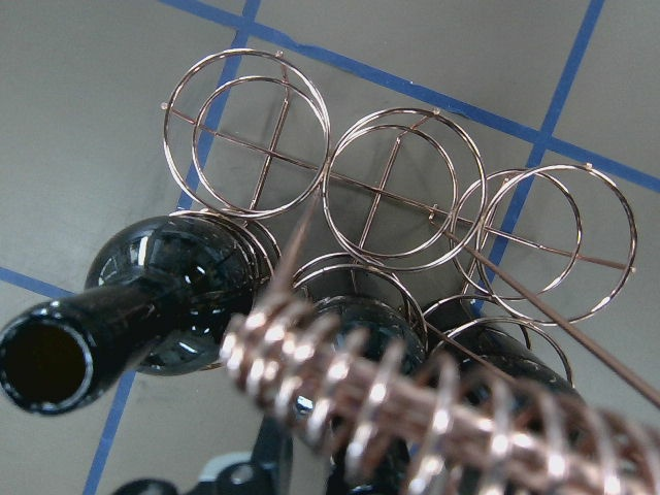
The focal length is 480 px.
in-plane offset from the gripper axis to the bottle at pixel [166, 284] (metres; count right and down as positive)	[-0.076, -0.042]
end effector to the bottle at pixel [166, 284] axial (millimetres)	28
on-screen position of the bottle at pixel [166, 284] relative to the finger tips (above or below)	above
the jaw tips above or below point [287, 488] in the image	above
